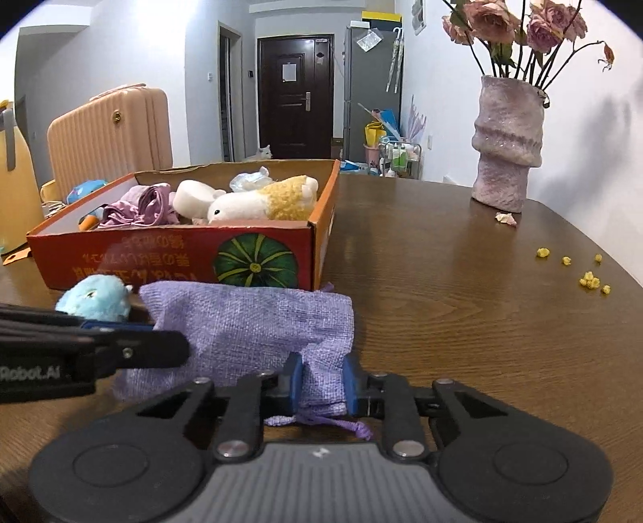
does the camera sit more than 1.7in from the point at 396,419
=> yes
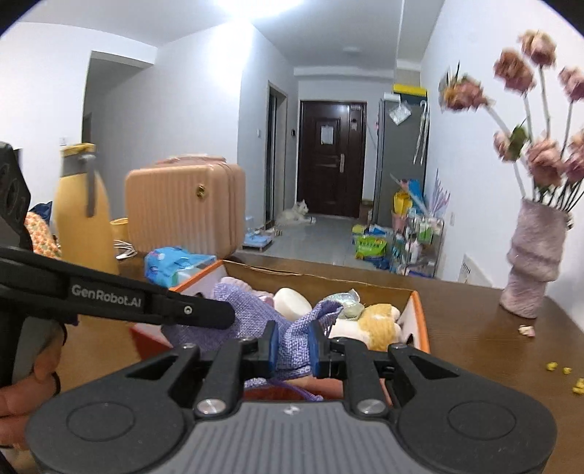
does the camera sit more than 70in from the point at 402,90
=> yes
